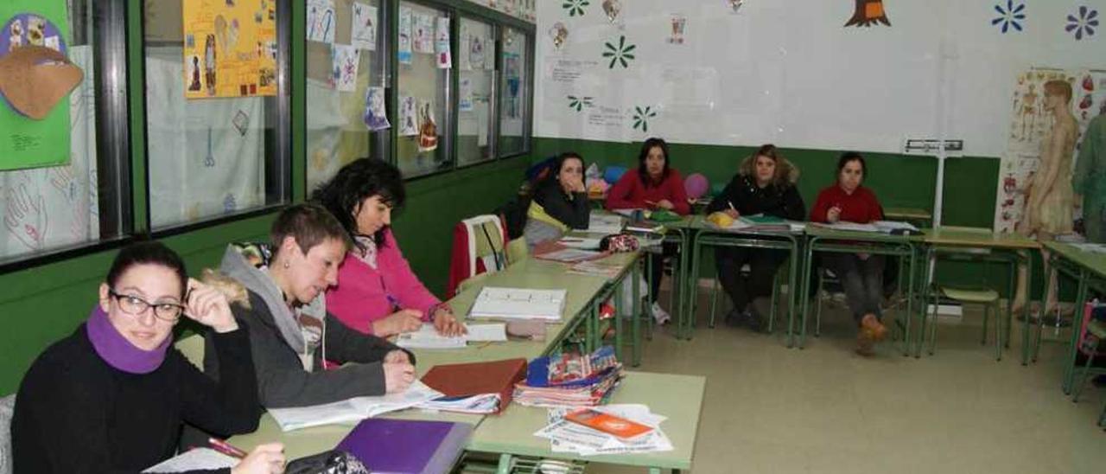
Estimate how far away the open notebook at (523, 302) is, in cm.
401.6
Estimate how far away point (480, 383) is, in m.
2.931
